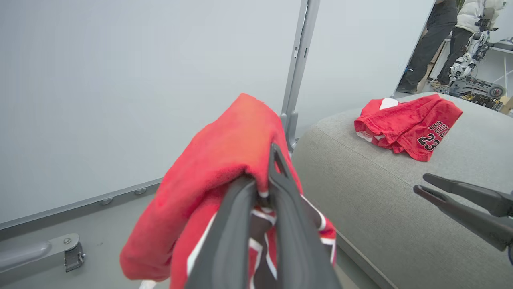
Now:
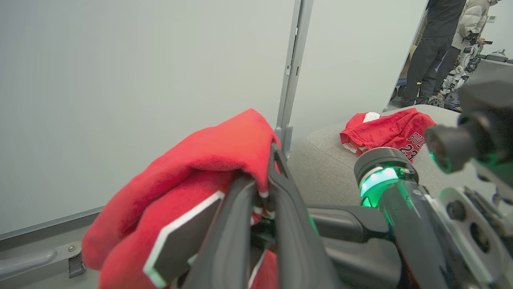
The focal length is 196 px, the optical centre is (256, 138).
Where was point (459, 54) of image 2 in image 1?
[468, 41]
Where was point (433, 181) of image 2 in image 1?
[454, 173]
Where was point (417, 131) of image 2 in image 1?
[440, 119]
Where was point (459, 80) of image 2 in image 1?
[466, 68]
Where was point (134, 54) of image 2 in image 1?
[128, 29]
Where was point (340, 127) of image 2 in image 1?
[354, 114]
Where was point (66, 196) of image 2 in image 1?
[60, 185]
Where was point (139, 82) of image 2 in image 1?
[134, 62]
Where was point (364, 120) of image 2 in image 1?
[381, 107]
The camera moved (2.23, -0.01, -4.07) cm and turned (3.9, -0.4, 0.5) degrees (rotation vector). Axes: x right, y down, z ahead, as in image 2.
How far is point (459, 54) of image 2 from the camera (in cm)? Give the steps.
Same point in image 1: (468, 41)
Lens distortion: too large to triangulate
Estimated depth ≈ 202.6 cm
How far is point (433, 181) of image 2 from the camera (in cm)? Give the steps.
Same point in image 1: (454, 173)
Lens distortion: too large to triangulate
Estimated depth ≈ 41.4 cm
